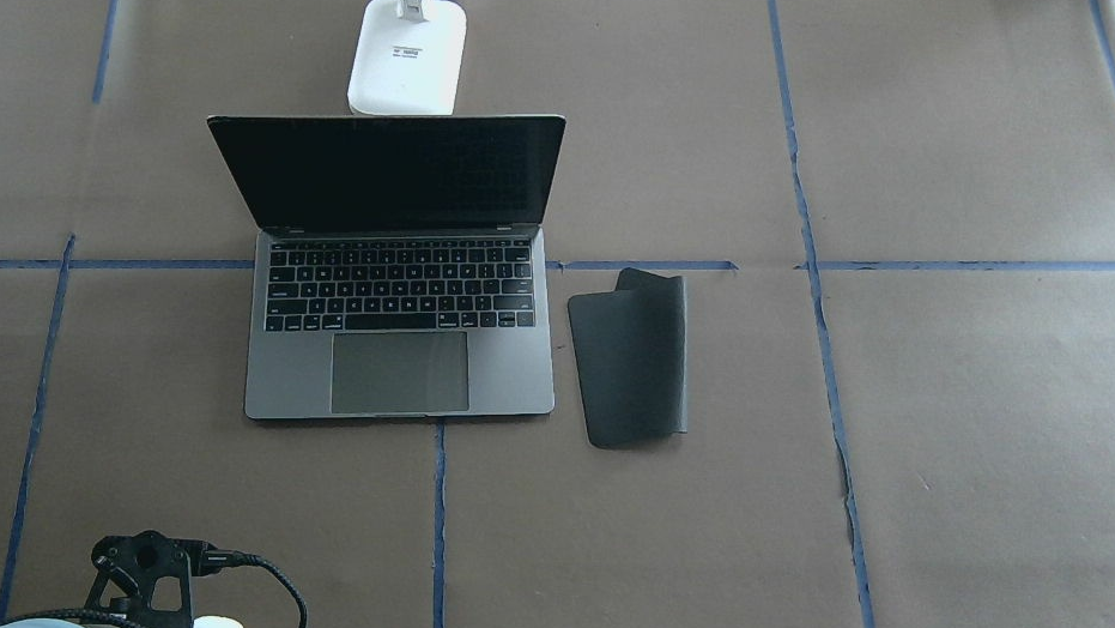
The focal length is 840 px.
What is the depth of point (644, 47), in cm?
100.2
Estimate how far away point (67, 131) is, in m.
0.951
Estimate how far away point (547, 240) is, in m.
0.902
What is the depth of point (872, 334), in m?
0.871
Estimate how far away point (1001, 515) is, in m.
0.809
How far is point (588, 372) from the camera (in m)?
0.856
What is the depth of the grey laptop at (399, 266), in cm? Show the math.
Opposite edges: (253, 266), (545, 266)
Actual size ≈ 31.0 cm
Size in pixels = 545 − 253 = 292 px
Depth = focal length × actual size ÷ size in pixels = 840 × 31.0 ÷ 292 = 89.2 cm
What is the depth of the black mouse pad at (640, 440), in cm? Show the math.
Opposite edges: (595, 447), (686, 432)
Actual size ≈ 9.1 cm
Size in pixels = √((686 − 595)² + (447 − 432)²) = 92 px
Depth = focal length × actual size ÷ size in pixels = 840 × 9.1 ÷ 92 = 83.1 cm
